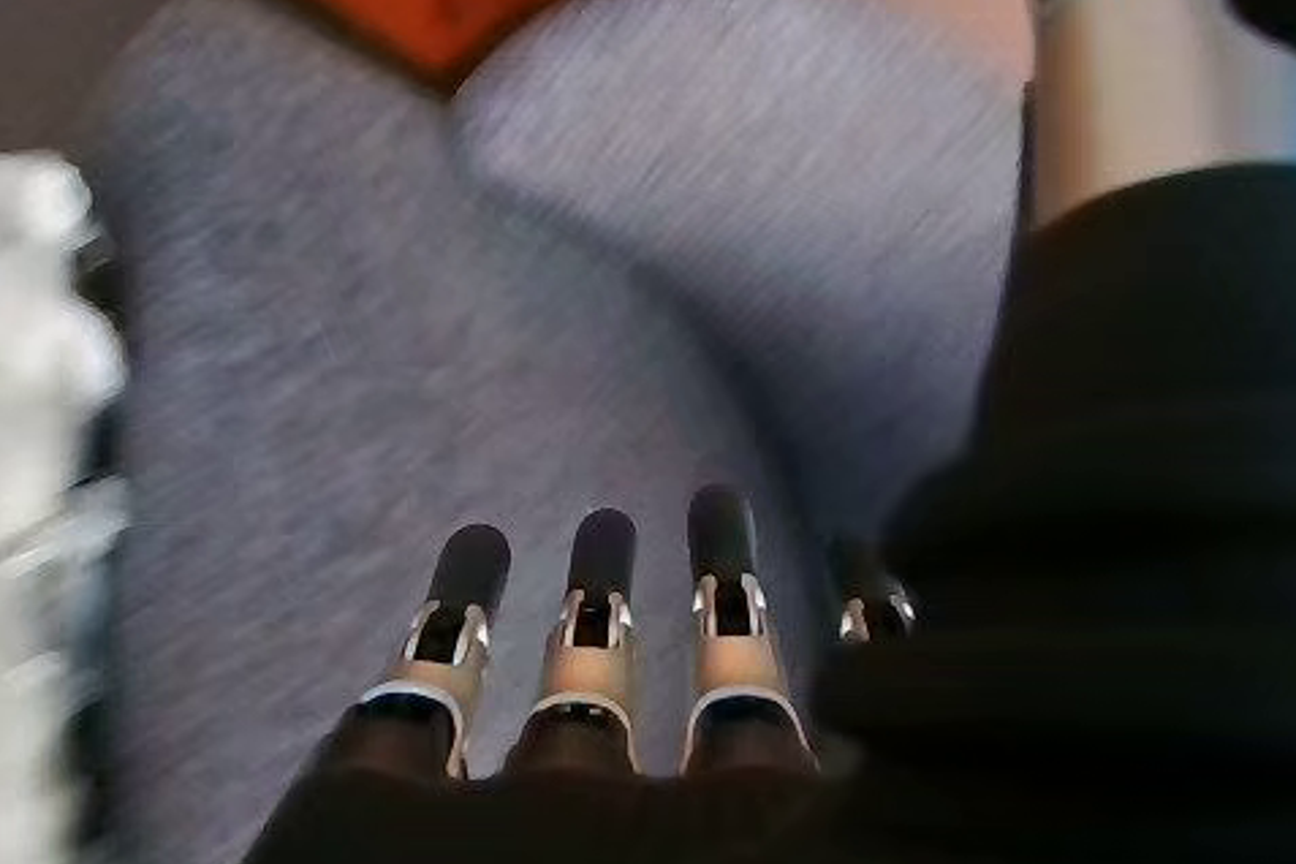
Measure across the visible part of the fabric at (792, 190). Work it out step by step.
Real span ≈ 29.2 cm
Edge pixels: (679, 298), (947, 44)
Span in pixels = √((947 − 679)² + (298 − 44)²) = 369 px
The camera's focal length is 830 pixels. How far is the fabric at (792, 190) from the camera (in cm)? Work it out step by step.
Distance = focal length × real span / span in pixels = 830 × 29.2 / 369 = 65.7 cm
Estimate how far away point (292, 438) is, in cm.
36.3
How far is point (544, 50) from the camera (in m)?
0.536
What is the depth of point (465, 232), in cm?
51.5
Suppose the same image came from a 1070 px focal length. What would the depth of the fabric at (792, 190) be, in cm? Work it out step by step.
Distance = focal length × real span / span in pixels = 1070 × 29.2 / 369 = 84.7 cm
